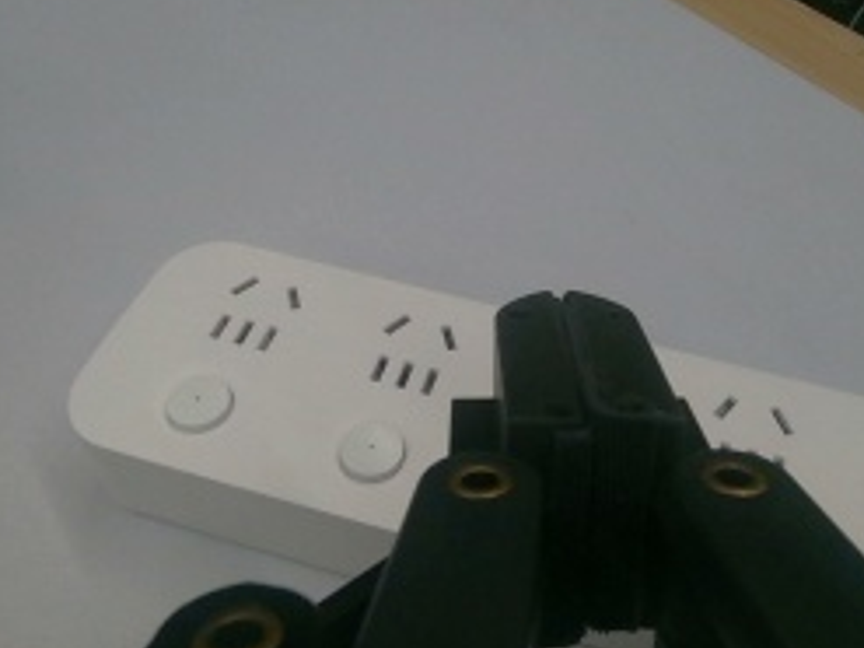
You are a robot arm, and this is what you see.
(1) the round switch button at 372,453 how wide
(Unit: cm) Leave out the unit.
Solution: 1.5
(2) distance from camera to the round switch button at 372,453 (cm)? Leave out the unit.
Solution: 16.8
